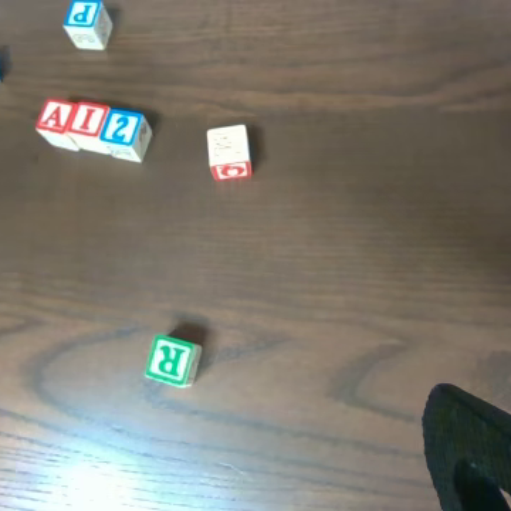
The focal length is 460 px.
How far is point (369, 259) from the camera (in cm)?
33.4
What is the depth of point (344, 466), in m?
0.303
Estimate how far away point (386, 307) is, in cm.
32.3
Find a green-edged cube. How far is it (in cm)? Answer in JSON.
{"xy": [173, 359], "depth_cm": 31.3}
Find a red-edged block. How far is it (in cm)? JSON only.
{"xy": [88, 119], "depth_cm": 37.5}
